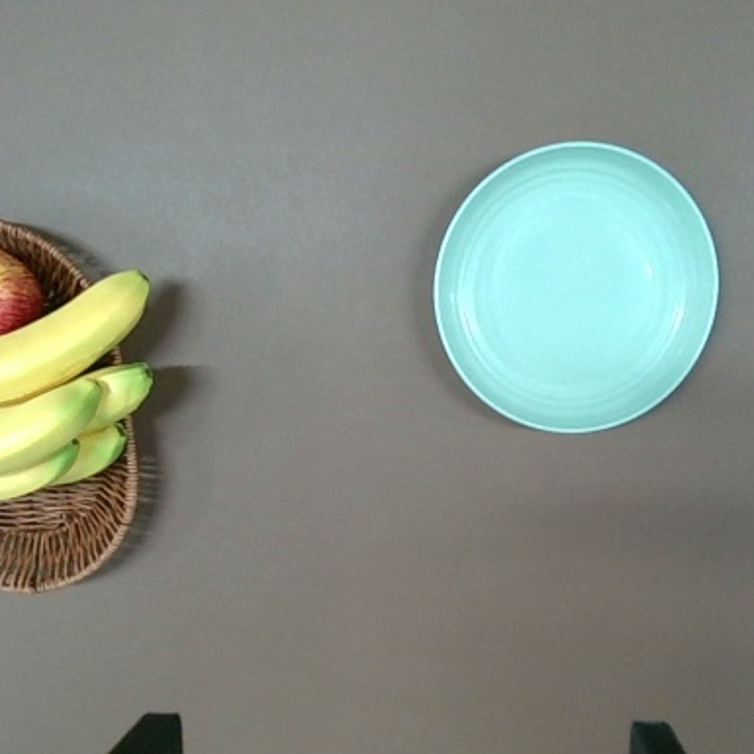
Turn this picture through a half turn: is the brown wicker basket at <42, 541> then on the right or left of it?
[A] left [B] right
Answer: [B] right
If you stood in front of the camera, facing it, which way, right or left, would you turn your head to look straight at the brown wicker basket at <42, 541>?
[A] right [B] left
Answer: [A] right
